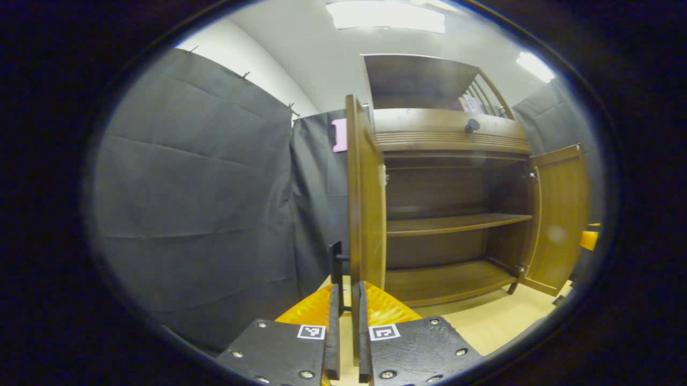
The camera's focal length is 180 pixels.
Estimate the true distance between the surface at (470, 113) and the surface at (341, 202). Just about 39.6 inches.
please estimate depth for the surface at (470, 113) Roughly 15.7 inches from the viewpoint.
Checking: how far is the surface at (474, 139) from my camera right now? It's 15.6 inches away.
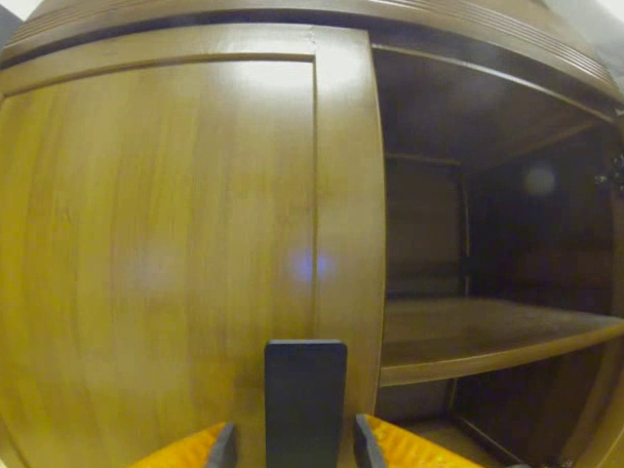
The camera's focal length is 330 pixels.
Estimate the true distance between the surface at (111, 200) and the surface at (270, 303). Just about 3.2 inches.
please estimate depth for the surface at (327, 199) Roughly 5.1 inches from the viewpoint.
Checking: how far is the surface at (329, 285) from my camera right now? It's 5.0 inches away.
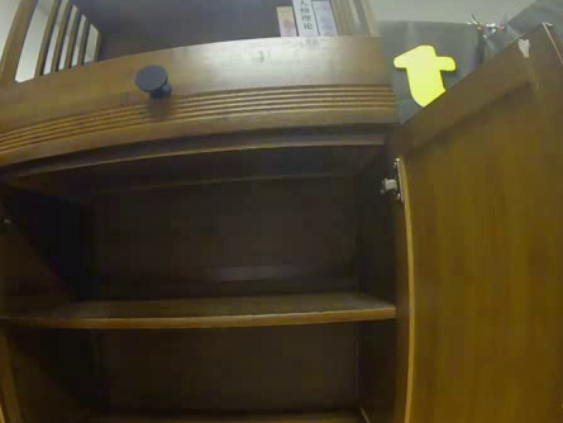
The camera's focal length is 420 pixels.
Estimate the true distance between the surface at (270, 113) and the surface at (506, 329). Just about 14.1 inches.
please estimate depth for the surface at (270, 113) Roughly 18.5 inches from the viewpoint.
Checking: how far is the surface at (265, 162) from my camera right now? It's 23.3 inches away.
